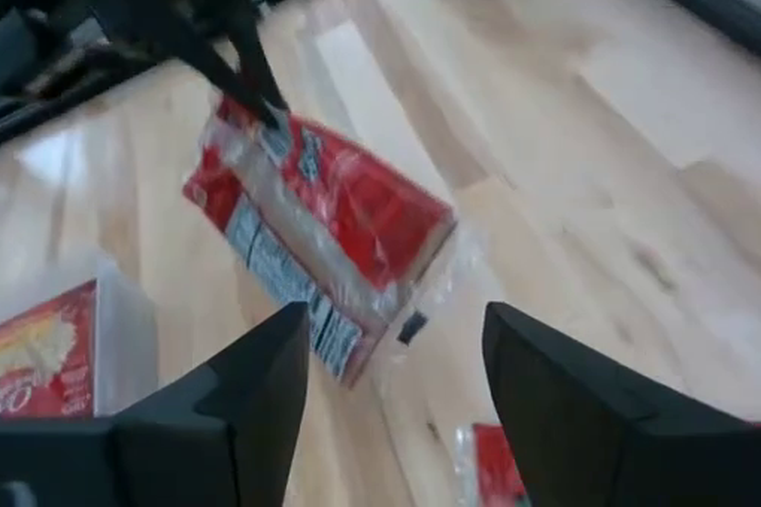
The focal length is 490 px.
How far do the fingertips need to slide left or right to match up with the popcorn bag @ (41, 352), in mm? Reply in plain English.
In the left-right direction, the popcorn bag @ (41, 352) is displaced from the claw by 223 millimeters to the left.
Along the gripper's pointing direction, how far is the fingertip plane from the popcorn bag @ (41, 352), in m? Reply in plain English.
To be level with the popcorn bag @ (41, 352), the gripper must still advance 0.184 meters.
